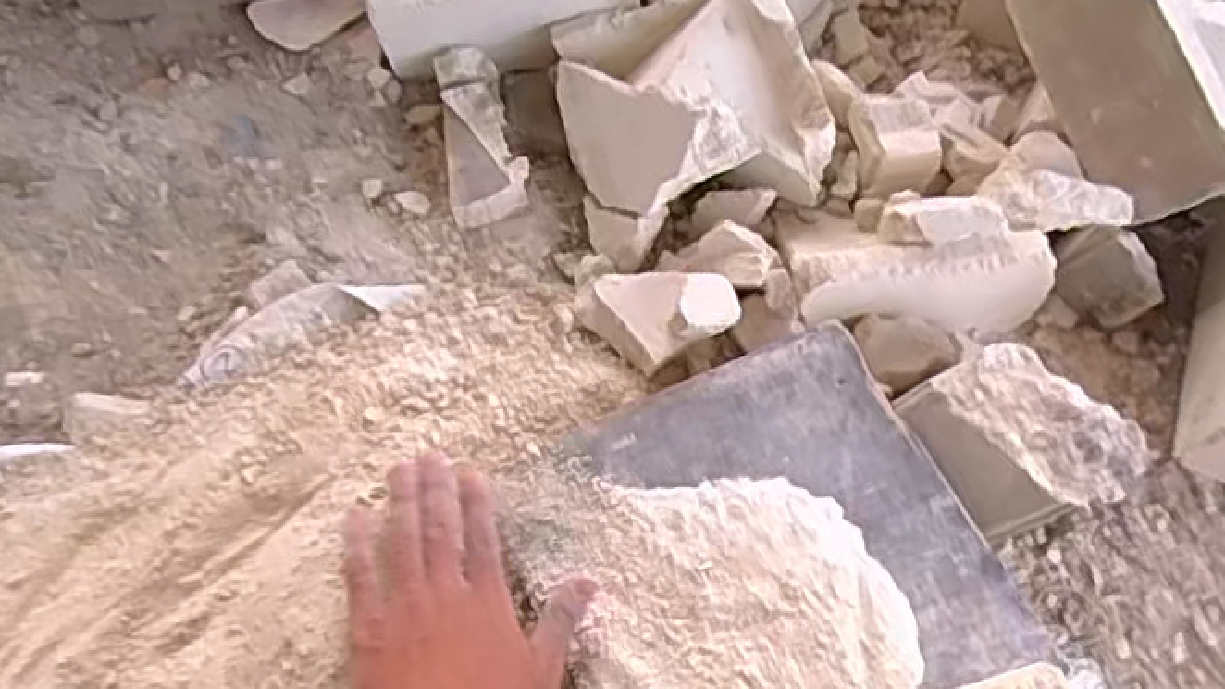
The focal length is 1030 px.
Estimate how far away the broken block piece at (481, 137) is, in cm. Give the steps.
Edges: (468, 46), (490, 224)
Physical size ~ 13.4 cm
Size in the image = sqrt((490 - 468)**2 + (224 - 46)**2) = 179 px
Distance from the camera = focal length * physical size / size in the image = 1030 * 13.4 / 179 = 77.1 cm
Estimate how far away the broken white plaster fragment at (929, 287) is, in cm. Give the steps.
Edges: (804, 320), (1055, 274)
Physical size ~ 17.2 cm
Size in the image = sqrt((1055 - 804)**2 + (320 - 274)**2) = 255 px
Distance from the camera = focal length * physical size / size in the image = 1030 * 17.2 / 255 = 69.5 cm
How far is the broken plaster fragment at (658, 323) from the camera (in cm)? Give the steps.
Edges: (575, 311), (742, 311)
Physical size ~ 10.9 cm
Size in the image = 742 - 575 = 167 px
Distance from the camera = focal length * physical size / size in the image = 1030 * 10.9 / 167 = 67.2 cm
